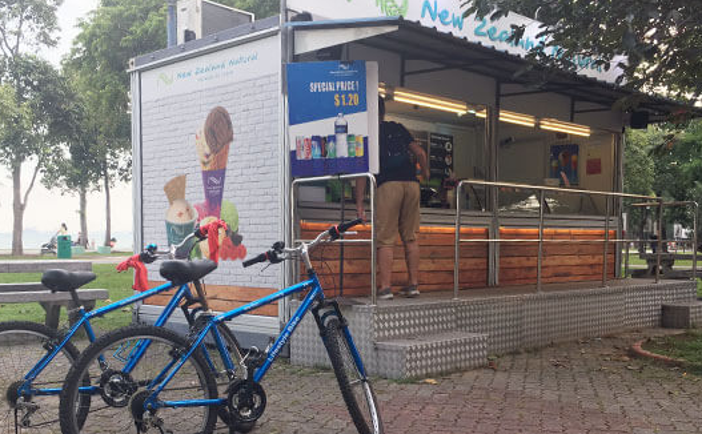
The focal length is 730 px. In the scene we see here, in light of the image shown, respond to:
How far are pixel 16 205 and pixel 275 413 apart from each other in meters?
35.6

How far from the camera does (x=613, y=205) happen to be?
1173 centimetres

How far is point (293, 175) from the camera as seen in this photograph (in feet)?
22.7

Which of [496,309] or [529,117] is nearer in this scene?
[496,309]

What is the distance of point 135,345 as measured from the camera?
337 centimetres

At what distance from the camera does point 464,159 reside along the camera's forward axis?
1028cm

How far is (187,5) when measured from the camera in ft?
27.7

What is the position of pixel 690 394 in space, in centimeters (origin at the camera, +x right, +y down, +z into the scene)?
(259, 136, 562)

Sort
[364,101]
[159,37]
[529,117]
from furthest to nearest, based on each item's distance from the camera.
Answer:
[159,37] → [529,117] → [364,101]

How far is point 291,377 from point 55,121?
30.9m

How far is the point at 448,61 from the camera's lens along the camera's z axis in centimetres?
873

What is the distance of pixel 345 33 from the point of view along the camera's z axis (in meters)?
6.45

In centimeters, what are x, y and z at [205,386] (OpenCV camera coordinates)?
(-71, 83, 351)

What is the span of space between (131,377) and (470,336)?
382 centimetres

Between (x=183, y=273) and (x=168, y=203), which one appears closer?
(x=183, y=273)

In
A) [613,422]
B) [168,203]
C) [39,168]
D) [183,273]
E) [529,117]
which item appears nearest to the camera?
[183,273]

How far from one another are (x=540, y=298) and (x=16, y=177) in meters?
33.2

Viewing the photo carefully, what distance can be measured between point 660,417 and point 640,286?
4907 millimetres

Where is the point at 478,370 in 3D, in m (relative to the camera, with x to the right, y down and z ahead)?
(1.14, 1.37, 6.47)

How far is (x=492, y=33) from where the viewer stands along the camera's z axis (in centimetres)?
935

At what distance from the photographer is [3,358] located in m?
3.54

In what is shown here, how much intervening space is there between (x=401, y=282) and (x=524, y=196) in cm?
298

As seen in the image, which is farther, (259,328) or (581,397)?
(259,328)
